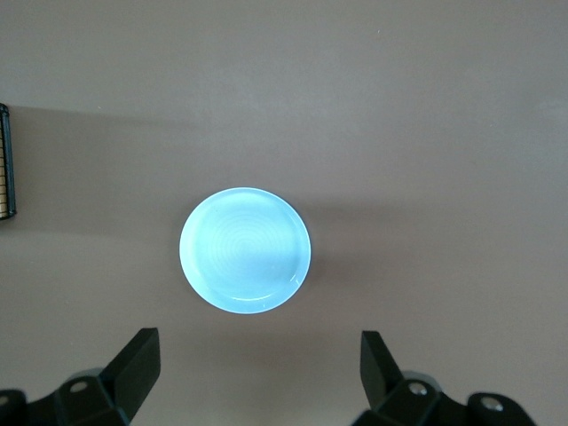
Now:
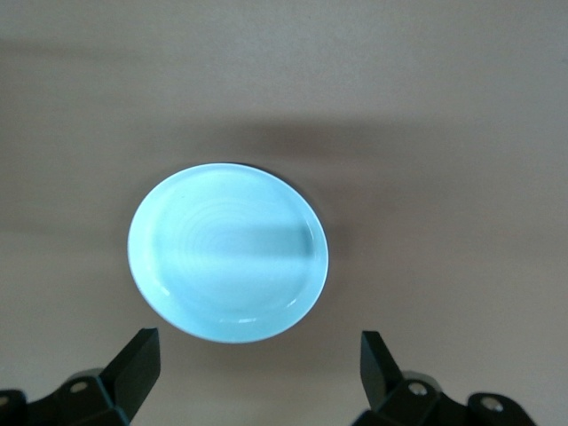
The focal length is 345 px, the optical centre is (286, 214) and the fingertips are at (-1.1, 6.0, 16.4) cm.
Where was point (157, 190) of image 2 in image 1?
[201, 205]
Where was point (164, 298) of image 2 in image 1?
[199, 280]
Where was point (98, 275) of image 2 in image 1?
[153, 266]
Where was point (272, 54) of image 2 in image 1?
[274, 125]
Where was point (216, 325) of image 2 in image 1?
[234, 301]
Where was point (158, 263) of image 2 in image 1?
[197, 256]
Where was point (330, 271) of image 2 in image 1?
[313, 262]
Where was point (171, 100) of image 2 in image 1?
[214, 150]
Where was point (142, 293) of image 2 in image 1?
[185, 276]
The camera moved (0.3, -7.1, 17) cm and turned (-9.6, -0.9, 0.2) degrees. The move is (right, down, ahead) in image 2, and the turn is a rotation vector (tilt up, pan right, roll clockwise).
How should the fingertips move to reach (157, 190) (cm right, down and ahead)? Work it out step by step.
In image 1: (201, 205)
Lens distortion: small
Corrected for the turn = (201, 205) rotated by (9.6, 0.9, -0.2) degrees = (205, 147)
Shift in x = 205 − 157 = 48 px
Pixels from centre = 205 − 286 = -81 px
Depth = (focal length × move right − pixels from centre × move ahead) / shift = (345 × 0.3 − (-81) × 17) / 48 = (103.5 − (-1377)) / 48 = 1480.5 / 48 = 30.8 cm
Right of the camera = (x − centre x) × depth / focal length = (157 − 286) × 30.8 / 345 = -11.5 cm
Down from the camera = (y − centre y) × depth / focal length = (190 − 214) × 30.8 / 345 = -2.1 cm
Offset = (right, down, depth) − fingertips = (-11.5, -2.1, 30.8) − (-1.1, 6.0, 16.4) = (-10.4, -8.1, 14.4) cm
Between the fingers? no
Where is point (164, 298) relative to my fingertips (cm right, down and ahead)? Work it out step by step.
In image 1: (199, 280)
Lens distortion: small
Corrected for the turn = (199, 280) rotated by (9.6, 0.9, -0.2) degrees = (206, 222)
Shift in y = 222 − 298 = -76 px
Pixels from centre = 222 − 214 = 8 px
Depth = (focal length × move down − pixels from centre × move ahead) / shift = (345 × (-7.1) − 8 × 17) / (-76) = (-2449.5 − 136) / (-76) = -2585.5 / (-76) = 34.0 cm
Right of the camera = (x − centre x) × depth / focal length = (164 − 286) × 34.0 / 345 = -12.0 cm
Down from the camera = (y − centre y) × depth / focal length = (298 − 214) × 34.0 / 345 = 8.3 cm
Offset = (right, down, depth) − fingertips = (-12.0, 8.3, 34.0) − (-1.1, 6.0, 16.4) = (-10.9, 2.3, 17.6) cm
Between the fingers? no
